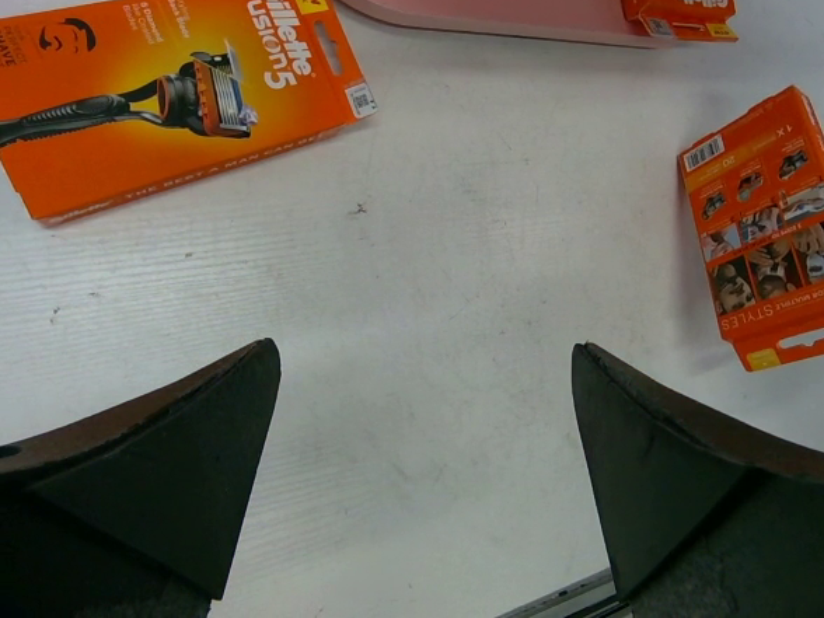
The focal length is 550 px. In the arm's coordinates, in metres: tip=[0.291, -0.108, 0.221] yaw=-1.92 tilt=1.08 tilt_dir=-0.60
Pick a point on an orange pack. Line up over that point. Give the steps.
Orange pack: at (142, 95)
Where the gripper would land: (300, 358)
Gap right in the image ~ -0.096 m
Gap up in the image ~ 0.140 m
Image right, in the arm's axes = (cos(yaw), sin(yaw)) = (cos(-1.92), sin(-1.92)) = (-0.342, -0.940)
Image up, in the arm's axes = (-sin(yaw), cos(yaw)) = (0.940, -0.342)
Move = gap right * image right + gap up * image up = -0.096 * (-0.342, -0.940) + 0.140 * (0.940, -0.342) = (0.164, 0.042) m
Goal = tip + move = (0.291, -0.108) + (0.164, 0.042) = (0.455, -0.066) m
Length of the move = sqrt(0.164**2 + 0.042**2) = 0.169 m
Already lined up (within 0.02 m)? 0.169 >= 0.02, so no
